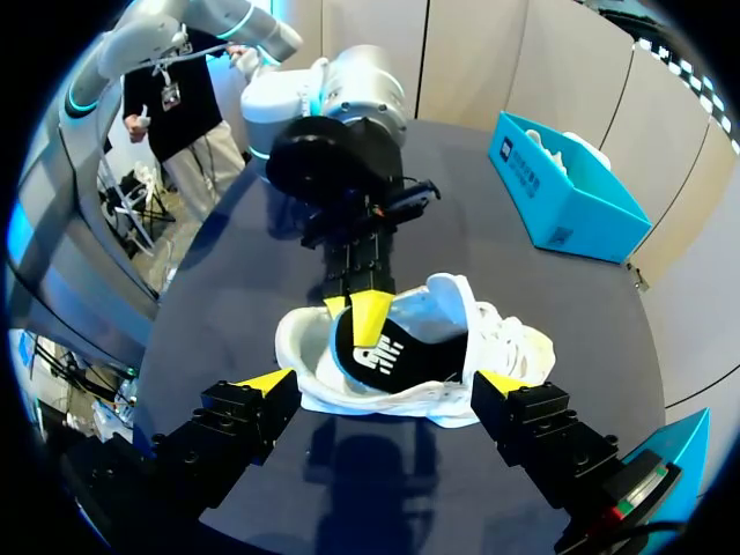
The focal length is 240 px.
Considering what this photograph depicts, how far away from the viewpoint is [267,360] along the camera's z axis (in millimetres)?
255

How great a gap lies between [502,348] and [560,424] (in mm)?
123

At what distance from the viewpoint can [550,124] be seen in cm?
116.4

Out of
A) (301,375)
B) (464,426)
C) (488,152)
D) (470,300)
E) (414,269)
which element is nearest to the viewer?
(470,300)

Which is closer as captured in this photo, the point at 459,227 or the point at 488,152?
the point at 459,227

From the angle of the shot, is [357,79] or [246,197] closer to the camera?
[357,79]

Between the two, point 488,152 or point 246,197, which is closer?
point 246,197

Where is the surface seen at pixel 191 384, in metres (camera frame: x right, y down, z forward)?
(-0.255, 0.131, 0.222)

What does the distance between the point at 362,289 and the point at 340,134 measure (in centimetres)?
10.4

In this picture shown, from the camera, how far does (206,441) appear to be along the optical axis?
0.149 ft

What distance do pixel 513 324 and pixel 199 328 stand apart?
0.385 meters

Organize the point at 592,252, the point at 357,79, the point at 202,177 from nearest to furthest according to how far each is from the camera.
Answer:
the point at 357,79 → the point at 592,252 → the point at 202,177

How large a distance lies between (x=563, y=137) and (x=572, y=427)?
0.772 metres

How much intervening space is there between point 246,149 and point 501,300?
247.7 centimetres

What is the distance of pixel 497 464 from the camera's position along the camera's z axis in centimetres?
19.8

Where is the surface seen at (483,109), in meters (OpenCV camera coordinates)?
(0.660, -1.191, 1.242)

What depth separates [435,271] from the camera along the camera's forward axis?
339 millimetres

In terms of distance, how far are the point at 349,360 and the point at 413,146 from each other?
588 mm

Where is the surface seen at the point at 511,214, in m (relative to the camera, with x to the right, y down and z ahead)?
(0.250, -0.140, 0.428)

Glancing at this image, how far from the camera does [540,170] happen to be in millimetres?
343

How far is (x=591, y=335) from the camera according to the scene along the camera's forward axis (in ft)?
0.939

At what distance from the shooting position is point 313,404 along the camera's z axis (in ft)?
0.728

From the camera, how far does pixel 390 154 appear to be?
0.600ft
